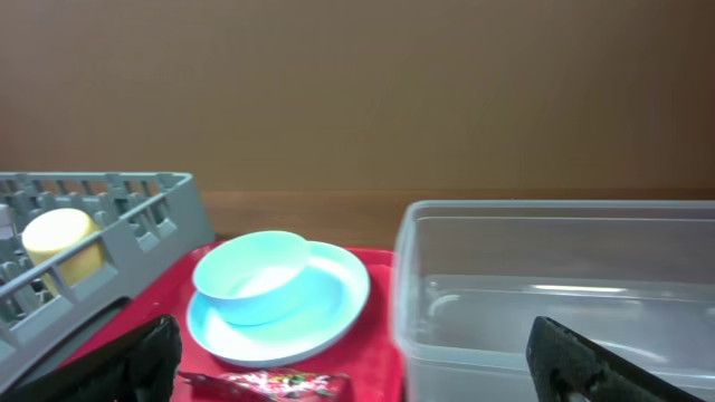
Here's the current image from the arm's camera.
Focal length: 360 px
How much approach distance remains between the fingertips and the light blue plate located at (329, 306)?
(a) 212 mm
(b) 409 mm
(c) 110 mm
(d) 789 mm
Answer: a
Before grasping the yellow cup located at (62, 246), does the gripper need to go left?
(a) No
(b) Yes
Answer: b
what depth is the yellow cup located at (62, 246) at
(a) 210 mm
(b) 375 mm
(c) 672 mm
Answer: b
Do we move right or left to line up with the red wrapper located at (269, 383)?
(a) right
(b) left
Answer: b
Teleop check: in the wrist view, should I jog up or down to line up with the red wrapper located at (269, 383), and how far?
(a) down 178 mm
(b) up 178 mm
Answer: a
